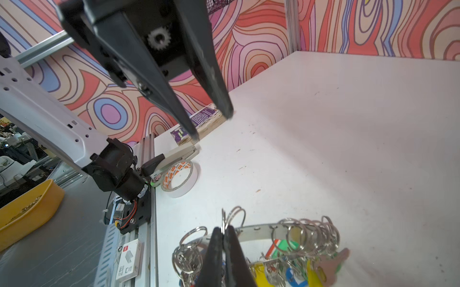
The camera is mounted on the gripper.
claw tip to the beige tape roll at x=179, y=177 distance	32.6 centimeters.
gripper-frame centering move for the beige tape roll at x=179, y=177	Left: 10.9 centimeters, down: 16.3 centimeters.
